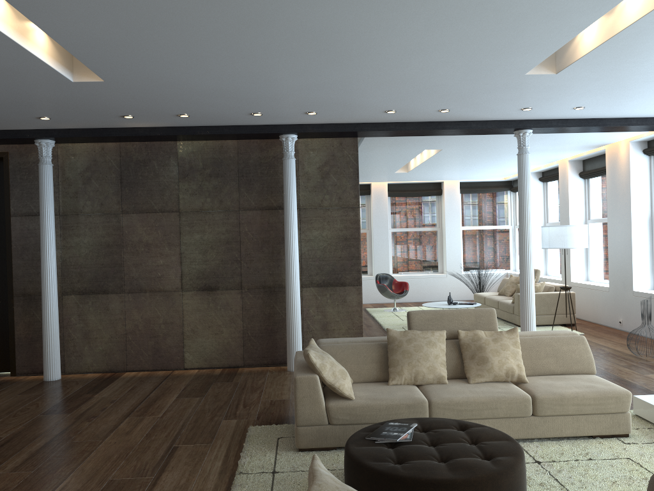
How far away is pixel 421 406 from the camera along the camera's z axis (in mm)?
4221

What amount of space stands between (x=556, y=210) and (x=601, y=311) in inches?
122

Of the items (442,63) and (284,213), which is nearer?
(442,63)

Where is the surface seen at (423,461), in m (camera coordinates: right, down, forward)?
(0.53, 1.18, 3.10)

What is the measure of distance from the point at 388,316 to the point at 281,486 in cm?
800

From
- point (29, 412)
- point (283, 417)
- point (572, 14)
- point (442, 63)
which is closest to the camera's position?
point (572, 14)

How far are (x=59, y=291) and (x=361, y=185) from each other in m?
8.62

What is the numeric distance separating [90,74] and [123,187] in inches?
97.6

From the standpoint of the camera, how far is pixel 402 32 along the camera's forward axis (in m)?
3.90

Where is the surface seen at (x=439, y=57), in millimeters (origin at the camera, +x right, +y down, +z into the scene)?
(888, -1477, 4464)

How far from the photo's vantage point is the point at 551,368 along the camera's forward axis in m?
4.80

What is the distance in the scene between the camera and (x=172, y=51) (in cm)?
414

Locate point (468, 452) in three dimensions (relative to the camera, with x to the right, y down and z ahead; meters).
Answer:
(0.80, 1.17, 3.20)

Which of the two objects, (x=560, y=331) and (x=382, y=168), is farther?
(x=382, y=168)

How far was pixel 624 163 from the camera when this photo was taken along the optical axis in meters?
8.97

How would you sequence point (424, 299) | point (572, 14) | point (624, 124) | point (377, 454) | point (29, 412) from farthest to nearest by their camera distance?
1. point (424, 299)
2. point (624, 124)
3. point (29, 412)
4. point (572, 14)
5. point (377, 454)

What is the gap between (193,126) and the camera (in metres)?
6.75

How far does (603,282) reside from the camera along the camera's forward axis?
33.9 ft

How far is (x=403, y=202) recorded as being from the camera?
1449cm

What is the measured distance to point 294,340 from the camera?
6.94m

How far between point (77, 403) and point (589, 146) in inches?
326

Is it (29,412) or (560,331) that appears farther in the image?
(29,412)

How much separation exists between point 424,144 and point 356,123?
2.00 meters
